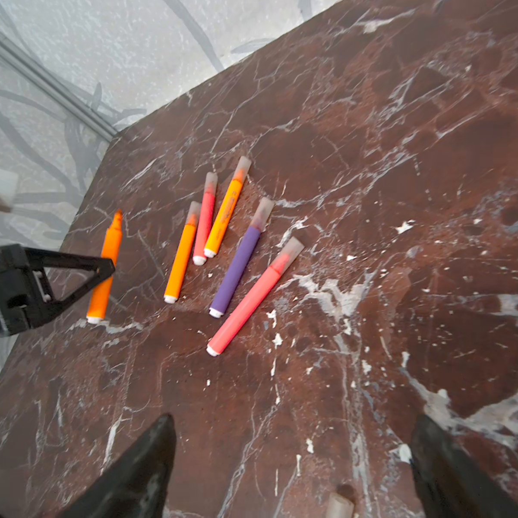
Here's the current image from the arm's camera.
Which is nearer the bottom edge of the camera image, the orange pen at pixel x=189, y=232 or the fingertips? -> The fingertips are closer to the bottom edge than the orange pen at pixel x=189, y=232.
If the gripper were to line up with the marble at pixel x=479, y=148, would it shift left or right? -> right
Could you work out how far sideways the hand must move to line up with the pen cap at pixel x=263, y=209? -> Approximately 25 mm to the left.
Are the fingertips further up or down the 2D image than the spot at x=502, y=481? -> In the 2D image, the fingertips appear further up.
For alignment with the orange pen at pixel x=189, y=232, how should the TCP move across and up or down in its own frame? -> The gripper should go 127 mm to the left and 54 mm down.
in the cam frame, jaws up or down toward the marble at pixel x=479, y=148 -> Direction: up.
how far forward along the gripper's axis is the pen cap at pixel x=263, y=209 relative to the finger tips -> Roughly 256 mm ahead of the tips.
